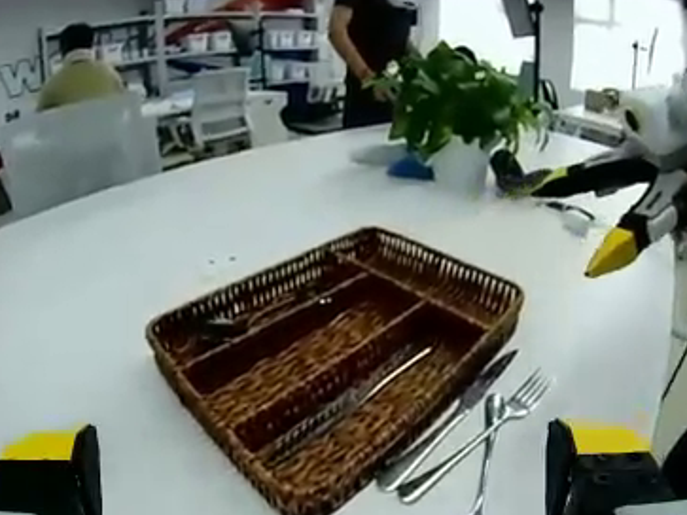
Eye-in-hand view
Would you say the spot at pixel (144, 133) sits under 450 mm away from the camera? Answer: No
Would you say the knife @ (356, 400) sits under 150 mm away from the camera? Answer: No
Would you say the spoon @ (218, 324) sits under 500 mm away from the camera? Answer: Yes
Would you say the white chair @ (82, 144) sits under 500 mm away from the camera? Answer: No
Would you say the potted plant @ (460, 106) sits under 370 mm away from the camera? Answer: No
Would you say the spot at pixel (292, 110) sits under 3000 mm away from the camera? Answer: Yes
